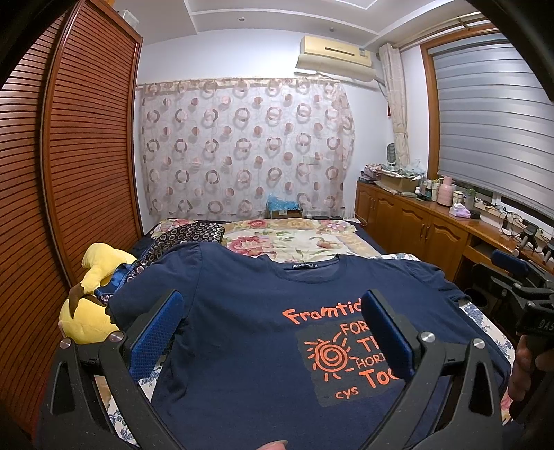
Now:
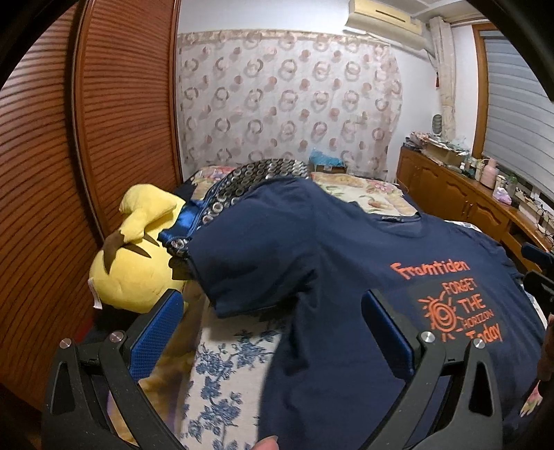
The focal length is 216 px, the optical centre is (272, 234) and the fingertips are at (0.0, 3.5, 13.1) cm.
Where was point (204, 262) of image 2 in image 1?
[118, 312]
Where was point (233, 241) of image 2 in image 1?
[137, 298]
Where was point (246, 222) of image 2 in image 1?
[148, 284]
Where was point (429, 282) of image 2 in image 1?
[324, 324]
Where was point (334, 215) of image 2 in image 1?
[231, 271]
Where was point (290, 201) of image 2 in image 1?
[188, 264]
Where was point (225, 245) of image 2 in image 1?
[132, 300]
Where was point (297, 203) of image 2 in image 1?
[191, 266]
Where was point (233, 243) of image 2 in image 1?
[137, 299]
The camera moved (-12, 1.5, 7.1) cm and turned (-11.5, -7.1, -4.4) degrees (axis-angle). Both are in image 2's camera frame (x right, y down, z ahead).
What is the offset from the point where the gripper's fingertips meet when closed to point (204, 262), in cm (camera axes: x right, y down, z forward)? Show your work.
Match in image 1: (118, 312)
Lens distortion: too large to triangulate
Depth ≈ 18.8 cm
Right of the camera ≈ -6.1 cm
Down from the camera ≈ 2.6 cm
Offset = (right, down, depth) - fingertips = (-6.1, 2.6, 18.8) - (0.0, 3.5, 13.1) = (-6.1, -0.9, 5.7) cm
Is that point where the fingertips would close? no
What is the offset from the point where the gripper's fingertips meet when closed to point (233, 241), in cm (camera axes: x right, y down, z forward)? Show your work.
Match in image 1: (137, 298)
Lens distortion: too large to triangulate
Depth ≈ 20.5 cm
Right of the camera = (x - centre x) · depth / focal length = (233 - 272) · 20.5 / 216 = -3.7 cm
Down from the camera = (y - centre y) · depth / focal length = (241 - 234) · 20.5 / 216 = 0.7 cm
Offset = (right, down, depth) - fingertips = (-3.7, 0.7, 20.5) - (0.0, 3.5, 13.1) = (-3.7, -2.8, 7.4) cm
Is that point where the fingertips would close? no
